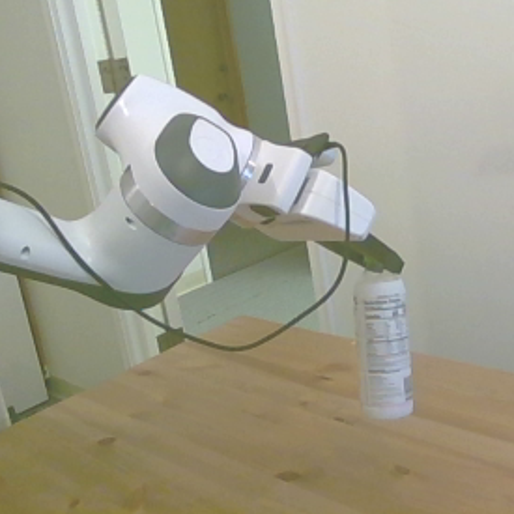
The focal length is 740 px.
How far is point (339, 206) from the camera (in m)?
0.70
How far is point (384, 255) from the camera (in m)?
0.81
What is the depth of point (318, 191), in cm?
69.5
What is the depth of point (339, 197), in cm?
70.0
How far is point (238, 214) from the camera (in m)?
0.73
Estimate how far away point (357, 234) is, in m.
0.71
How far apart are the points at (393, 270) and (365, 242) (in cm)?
5.4
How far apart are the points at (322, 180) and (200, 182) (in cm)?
13.3
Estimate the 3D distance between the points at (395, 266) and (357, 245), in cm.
6.1
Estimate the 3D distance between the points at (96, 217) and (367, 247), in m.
0.28
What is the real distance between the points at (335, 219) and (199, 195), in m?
0.14
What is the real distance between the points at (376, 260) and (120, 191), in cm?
29.2
